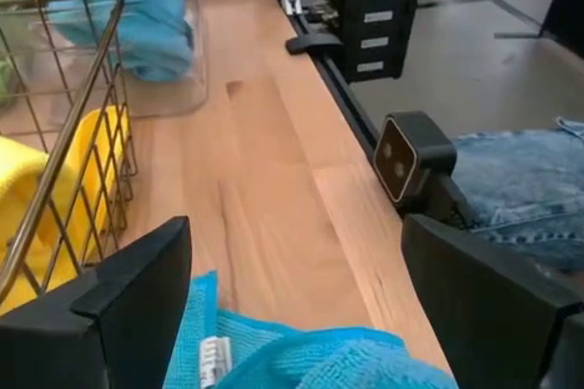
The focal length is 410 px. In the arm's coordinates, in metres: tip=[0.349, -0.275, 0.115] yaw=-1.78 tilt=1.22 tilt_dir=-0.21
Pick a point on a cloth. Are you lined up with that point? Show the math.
Cloth: pixel (286, 357)
Going straight down, the gripper lands at: (284, 380)
Error right in the image ≈ 0.001 m
Error up in the image ≈ 0.009 m
Image right, in the arm's axes = (cos(yaw), sin(yaw)) = (cos(-1.78), sin(-1.78)) = (-0.208, -0.978)
Image up, in the arm's axes = (-sin(yaw), cos(yaw)) = (0.978, -0.208)
Move = error right × image right + error up × image up = 0.001 × (-0.208, -0.978) + 0.009 × (0.978, -0.208) = (0.009, -0.003) m
Goal = tip + move = (0.349, -0.275) + (0.009, -0.003) = (0.358, -0.278) m
Distance to move = √(0.009² + (-0.003)²) = 0.009 m
Lined up (within 0.02 m)? 0.009 < 0.02, so yes
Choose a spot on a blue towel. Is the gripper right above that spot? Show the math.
Blue towel: pixel (156, 33)
Going straight down, the gripper lands at: (284, 380)
Error right in the image ≈ -0.098 m
Error up in the image ≈ 0.269 m
Image right, in the arm's axes = (cos(yaw), sin(yaw)) = (cos(-1.78), sin(-1.78)) = (-0.208, -0.978)
Image up, in the arm's axes = (-sin(yaw), cos(yaw)) = (0.978, -0.208)
Move = error right × image right + error up × image up = -0.098 × (-0.208, -0.978) + 0.269 × (0.978, -0.208) = (0.283, 0.040) m
Goal = tip + move = (0.349, -0.275) + (0.283, 0.040) = (0.632, -0.235) m
Distance to move = √(0.283² + 0.040²) = 0.286 m
Lined up (within 0.02 m)? 0.286 ≥ 0.02, so no
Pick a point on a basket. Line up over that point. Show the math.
Basket: pixel (34, 109)
Going straight down, the gripper lands at: (284, 380)
Error right in the image ≈ -0.221 m
Error up in the image ≈ 0.253 m
Image right, in the arm's axes = (cos(yaw), sin(yaw)) = (cos(-1.78), sin(-1.78)) = (-0.208, -0.978)
Image up, in the arm's axes = (-sin(yaw), cos(yaw)) = (0.978, -0.208)
Move = error right × image right + error up × image up = -0.221 × (-0.208, -0.978) + 0.253 × (0.978, -0.208) = (0.293, 0.164) m
Goal = tip + move = (0.349, -0.275) + (0.293, 0.164) = (0.642, -0.111) m
Distance to move = √(0.293² + 0.164²) = 0.336 m
Lined up already (within 0.02 m)? 0.336 ≥ 0.02, so no
